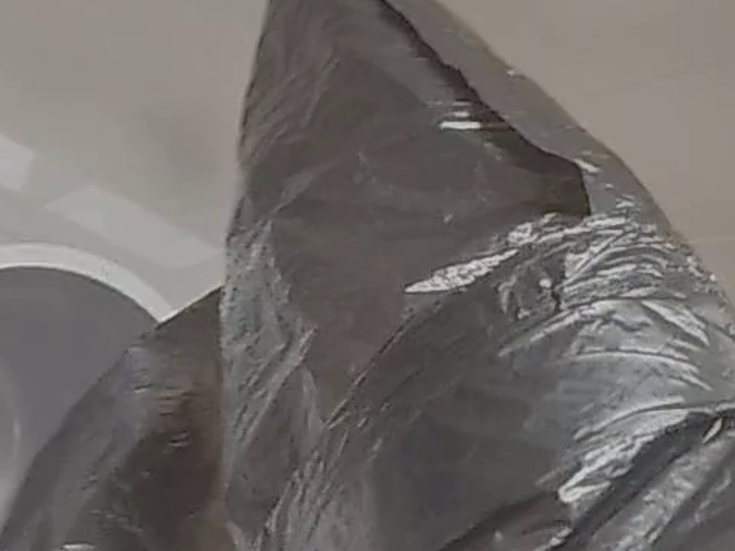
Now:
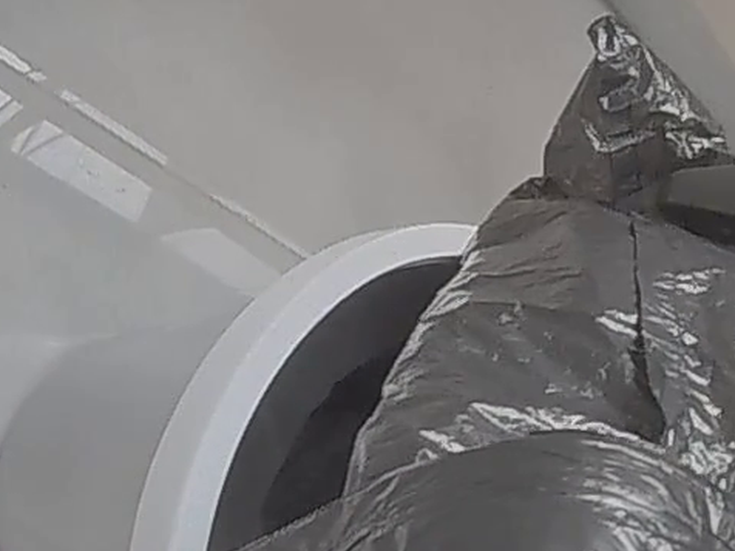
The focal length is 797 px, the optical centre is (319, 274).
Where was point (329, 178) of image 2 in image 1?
[58, 179]
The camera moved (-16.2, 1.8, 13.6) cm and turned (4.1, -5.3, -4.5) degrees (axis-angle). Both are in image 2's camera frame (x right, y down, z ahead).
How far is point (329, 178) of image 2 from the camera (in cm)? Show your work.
In image 1: (58, 179)
Lens distortion: too large to triangulate
Estimated depth ≈ 54.5 cm
